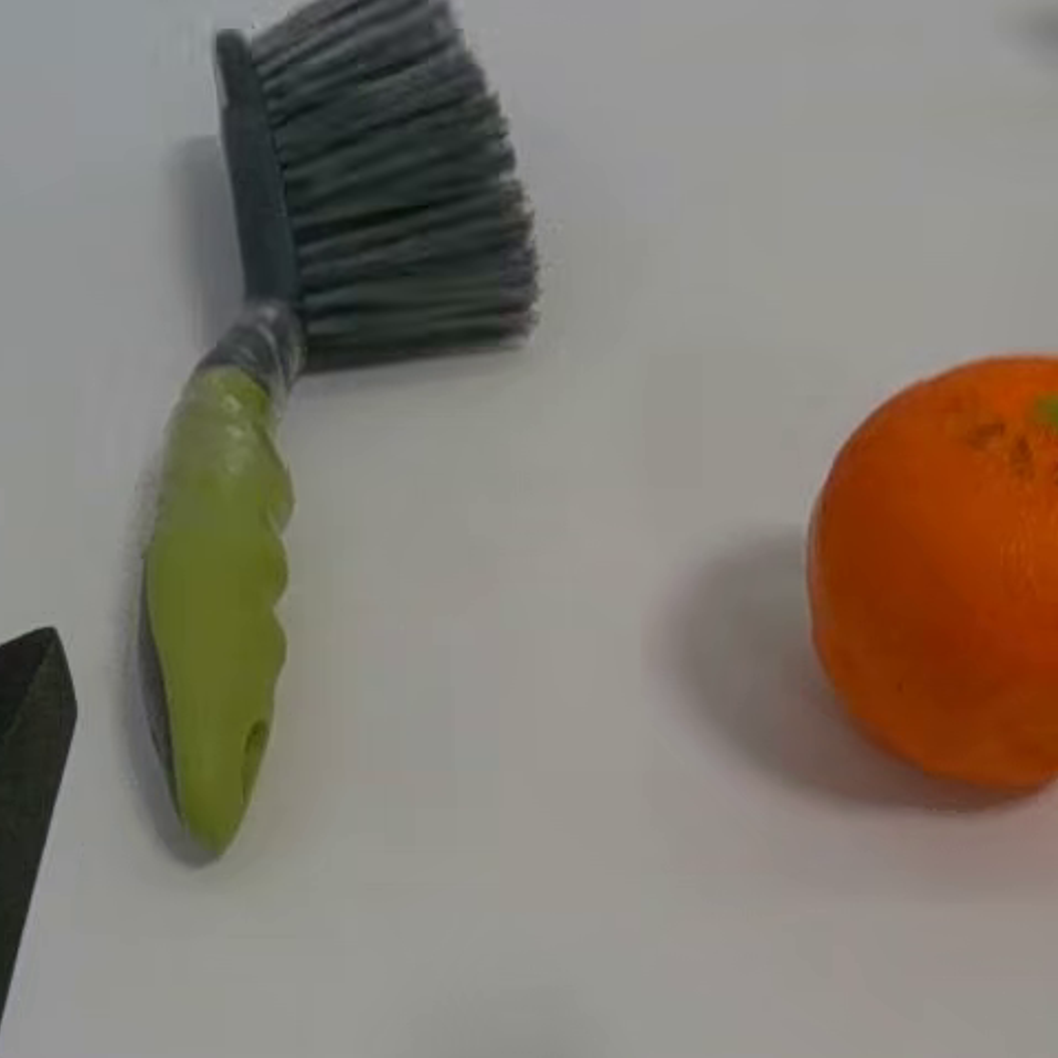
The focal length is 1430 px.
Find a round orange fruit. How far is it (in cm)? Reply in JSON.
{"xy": [1023, 511], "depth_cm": 22.7}
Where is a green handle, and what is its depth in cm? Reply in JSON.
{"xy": [219, 570], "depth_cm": 28.6}
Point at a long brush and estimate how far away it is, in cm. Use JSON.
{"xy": [367, 135], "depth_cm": 36.9}
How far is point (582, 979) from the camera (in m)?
0.255
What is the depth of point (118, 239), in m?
0.424
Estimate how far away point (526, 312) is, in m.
0.372
